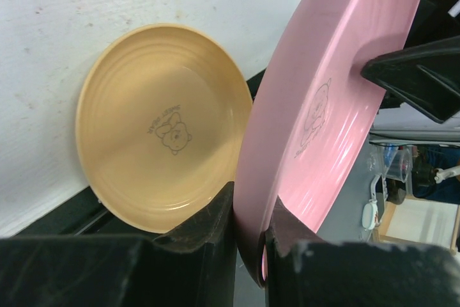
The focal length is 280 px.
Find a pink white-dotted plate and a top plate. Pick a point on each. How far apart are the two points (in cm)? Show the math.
Pink white-dotted plate: at (327, 34), depth: about 7.4 cm
Top plate: at (165, 100), depth: about 27.6 cm
Gap in the image plane: about 11.5 cm
Depth gap = 27.6 - 7.4 = 20.2 cm
Total distance = sqrt(gap in the image plane^2 + depth gap^2) = sqrt(11.5^2 + 20.2^2) = 23.2 cm
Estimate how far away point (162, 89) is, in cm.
27.2
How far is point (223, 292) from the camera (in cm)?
8.5
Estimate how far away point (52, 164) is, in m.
0.211
